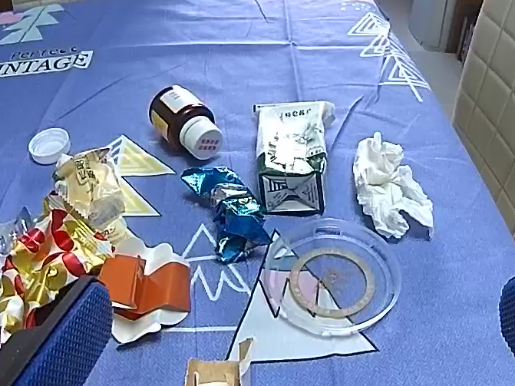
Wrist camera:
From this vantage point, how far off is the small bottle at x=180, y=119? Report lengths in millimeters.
The small bottle at x=180, y=119 sits about 378 millimeters away.
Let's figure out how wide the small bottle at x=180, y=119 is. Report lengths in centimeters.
4.3 centimeters wide.
